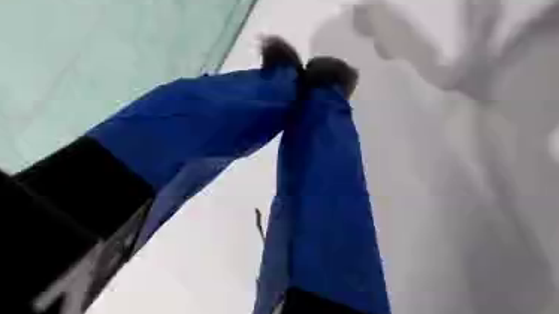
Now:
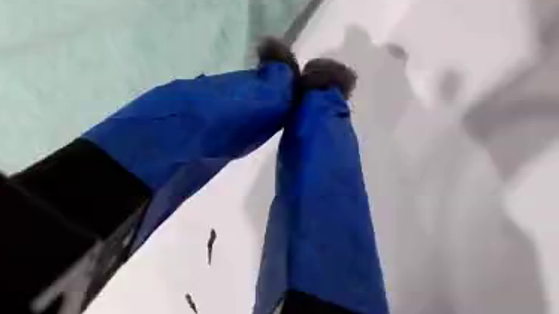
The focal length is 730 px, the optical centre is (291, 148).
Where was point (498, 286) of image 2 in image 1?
[519, 142]
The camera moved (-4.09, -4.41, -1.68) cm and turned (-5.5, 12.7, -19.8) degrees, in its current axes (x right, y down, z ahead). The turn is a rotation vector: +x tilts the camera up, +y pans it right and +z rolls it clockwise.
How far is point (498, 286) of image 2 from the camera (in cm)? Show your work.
Match in image 1: (519, 142)
Lens distortion: small
Without the rotation = (519, 142) rotated by (5.5, -12.7, 19.8) degrees = (354, 122)
Parallax in y = 122 - 286 = -164 px
Pixels from centre = 122 - 148 = -26 px
Depth = (focal length * move down - pixels from centre * move ahead) / parallax = (730 * (-4.41) - (-26) * (-1.68)) / (-164) = (-3219.3 - 43.68) / (-164) = -3262.98 / (-164) = 19.9 cm
